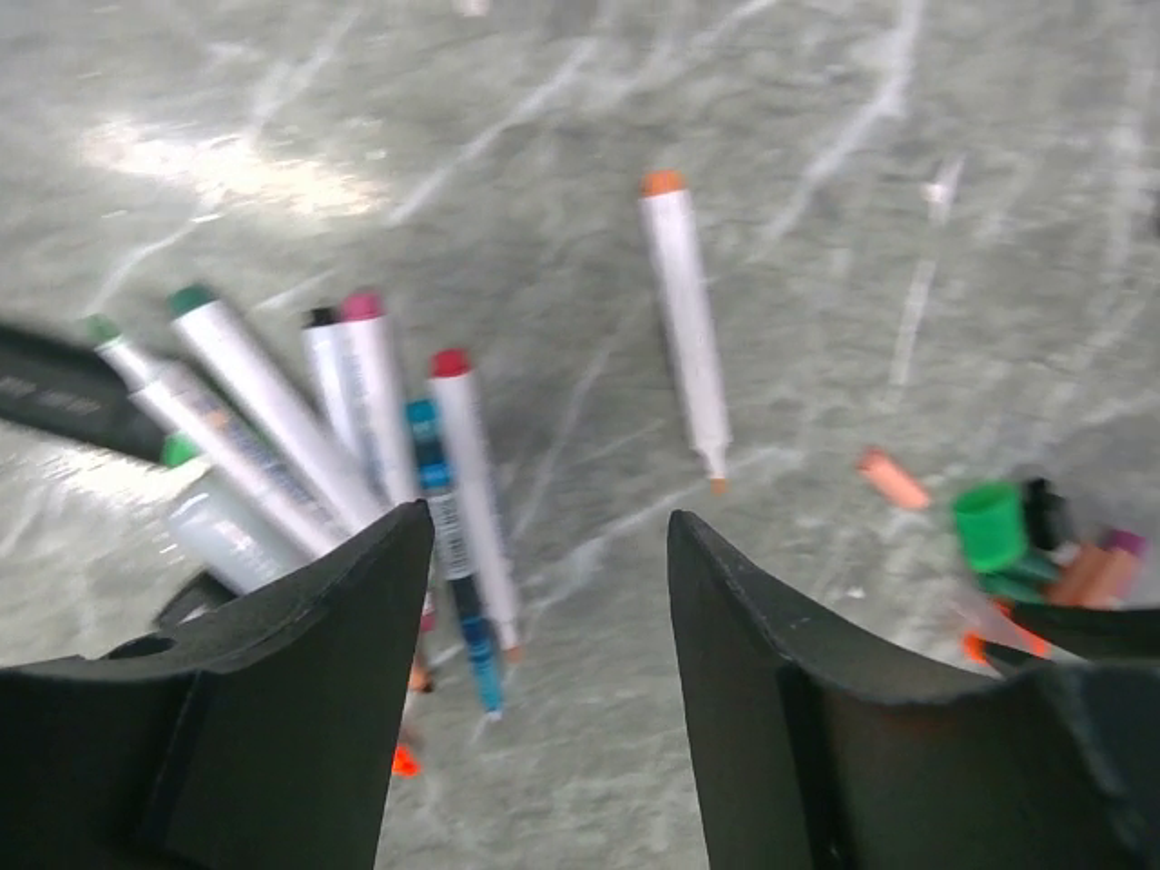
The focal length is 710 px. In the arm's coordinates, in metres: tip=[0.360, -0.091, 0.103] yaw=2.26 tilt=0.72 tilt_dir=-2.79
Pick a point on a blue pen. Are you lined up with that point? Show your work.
Blue pen: at (437, 484)
Where the gripper would land if lowered straight down: (487, 443)
Error right in the image: about -0.016 m
Error up in the image: about -0.013 m
Image right, in the arm's axes = (cos(yaw), sin(yaw)) = (cos(2.26), sin(2.26)) = (-0.636, 0.772)
Image up, in the arm's axes = (-sin(yaw), cos(yaw)) = (-0.772, -0.636)
Move = error right * image right + error up * image up = -0.016 * (-0.636, 0.772) + (-0.013) * (-0.772, -0.636) = (0.020, -0.004) m
Goal = tip + move = (0.360, -0.091) + (0.020, -0.004) = (0.380, -0.095) m
Length of the move = sqrt(0.020^2 + (-0.004)^2) = 0.02040 m
Lined up (within 0.02 m)? 0.02040 >= 0.02, so no
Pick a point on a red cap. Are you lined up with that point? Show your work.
Red cap: at (448, 363)
Where the gripper would land if lowered straight down: (487, 443)
Error right in the image: about -0.012 m
Error up in the image: about 0.025 m
Image right, in the arm's axes = (cos(yaw), sin(yaw)) = (cos(2.26), sin(2.26)) = (-0.636, 0.772)
Image up, in the arm's axes = (-sin(yaw), cos(yaw)) = (-0.772, -0.636)
Move = error right * image right + error up * image up = -0.012 * (-0.636, 0.772) + 0.025 * (-0.772, -0.636) = (-0.012, -0.025) m
Goal = tip + move = (0.360, -0.091) + (-0.012, -0.025) = (0.348, -0.116) m
Length of the move = sqrt((-0.012)^2 + (-0.025)^2) = 0.028 m
Lined up (within 0.02 m)? 0.028 >= 0.02, so no
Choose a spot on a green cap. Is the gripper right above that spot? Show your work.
Green cap: at (988, 512)
Where the gripper would land if lowered straight down: (487, 443)
Error right in the image: about 0.203 m
Error up in the image: about -0.038 m
Image right, in the arm's axes = (cos(yaw), sin(yaw)) = (cos(2.26), sin(2.26)) = (-0.636, 0.772)
Image up, in the arm's axes = (-sin(yaw), cos(yaw)) = (-0.772, -0.636)
Move = error right * image right + error up * image up = 0.203 * (-0.636, 0.772) + (-0.038) * (-0.772, -0.636) = (-0.100, 0.181) m
Goal = tip + move = (0.360, -0.091) + (-0.100, 0.181) = (0.260, 0.090) m
Length of the move = sqrt((-0.100)^2 + 0.181^2) = 0.207 m
Lined up (within 0.02 m)? 0.207 >= 0.02, so no
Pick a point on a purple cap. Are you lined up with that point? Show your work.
Purple cap: at (1121, 539)
Where the gripper would land if lowered straight down: (487, 443)
Error right in the image: about 0.292 m
Error up in the image: about -0.061 m
Image right, in the arm's axes = (cos(yaw), sin(yaw)) = (cos(2.26), sin(2.26)) = (-0.636, 0.772)
Image up, in the arm's axes = (-sin(yaw), cos(yaw)) = (-0.772, -0.636)
Move = error right * image right + error up * image up = 0.292 * (-0.636, 0.772) + (-0.061) * (-0.772, -0.636) = (-0.139, 0.264) m
Goal = tip + move = (0.360, -0.091) + (-0.139, 0.264) = (0.221, 0.173) m
Length of the move = sqrt((-0.139)^2 + 0.264^2) = 0.298 m
Lined up (within 0.02 m)? 0.298 >= 0.02, so no
